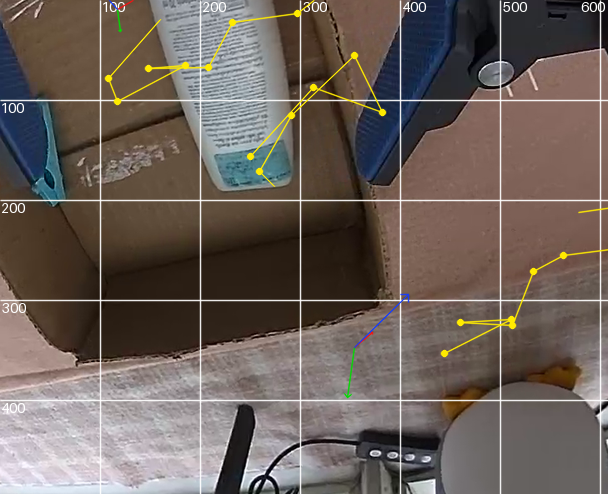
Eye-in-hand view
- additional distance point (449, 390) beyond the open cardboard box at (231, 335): 0.11 meters.
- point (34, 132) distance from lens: 0.10 meters.
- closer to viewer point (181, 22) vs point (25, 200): Point (181, 22).
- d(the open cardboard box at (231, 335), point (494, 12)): 0.18 meters.
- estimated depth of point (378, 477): 0.36 meters.
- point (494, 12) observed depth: 0.07 meters.
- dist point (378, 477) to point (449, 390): 0.09 meters.
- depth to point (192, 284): 0.25 meters.
